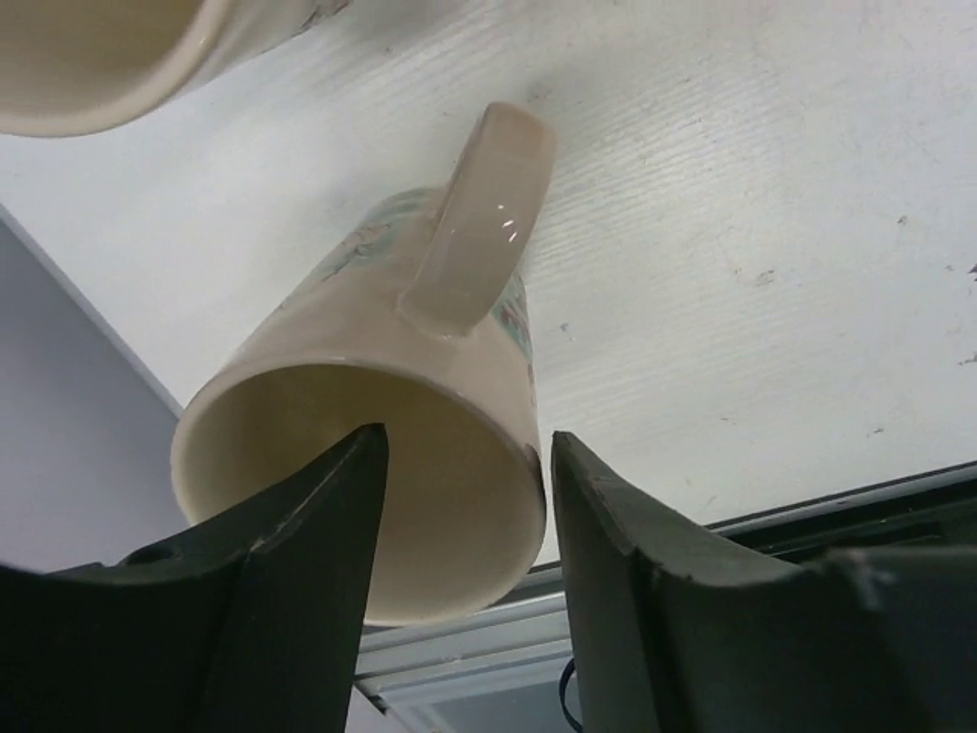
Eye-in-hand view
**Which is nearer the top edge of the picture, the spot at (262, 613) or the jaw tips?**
The jaw tips.

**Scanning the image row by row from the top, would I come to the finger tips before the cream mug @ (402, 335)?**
No.

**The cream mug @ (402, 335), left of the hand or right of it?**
Left.

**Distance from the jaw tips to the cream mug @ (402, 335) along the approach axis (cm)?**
Approximately 0.8 cm.

